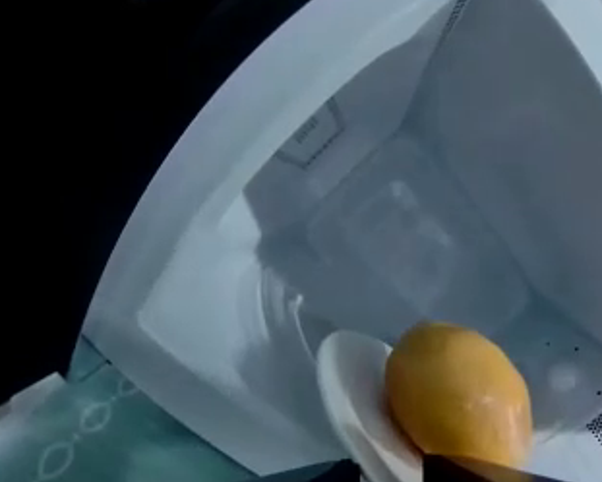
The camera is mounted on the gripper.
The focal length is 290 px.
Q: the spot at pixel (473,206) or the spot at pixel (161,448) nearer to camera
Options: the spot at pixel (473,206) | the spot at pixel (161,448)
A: the spot at pixel (161,448)
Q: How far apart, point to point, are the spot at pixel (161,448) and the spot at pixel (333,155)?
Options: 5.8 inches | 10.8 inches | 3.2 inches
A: 10.8 inches
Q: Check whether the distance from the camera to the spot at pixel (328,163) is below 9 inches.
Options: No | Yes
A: No
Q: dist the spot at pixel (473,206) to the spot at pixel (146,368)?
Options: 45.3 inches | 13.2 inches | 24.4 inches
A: 13.2 inches
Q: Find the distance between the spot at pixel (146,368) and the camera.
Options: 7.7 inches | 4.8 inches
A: 4.8 inches
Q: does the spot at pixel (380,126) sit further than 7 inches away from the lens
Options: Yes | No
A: Yes
